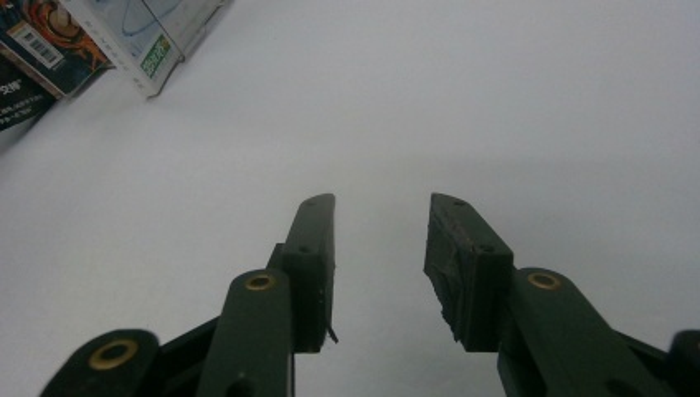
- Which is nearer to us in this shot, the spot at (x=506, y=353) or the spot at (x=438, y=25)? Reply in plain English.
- The spot at (x=506, y=353), by the look of it.
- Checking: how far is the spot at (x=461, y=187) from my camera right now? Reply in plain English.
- The depth is 0.17 m.
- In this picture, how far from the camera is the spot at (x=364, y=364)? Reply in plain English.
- 0.14 m from the camera.
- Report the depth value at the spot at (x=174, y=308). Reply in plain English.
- Approximately 0.18 m.
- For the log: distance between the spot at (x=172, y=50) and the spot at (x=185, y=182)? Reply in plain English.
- About 0.17 m, straight-line.
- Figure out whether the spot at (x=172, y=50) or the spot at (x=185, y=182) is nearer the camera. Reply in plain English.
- Closer: the spot at (x=185, y=182)
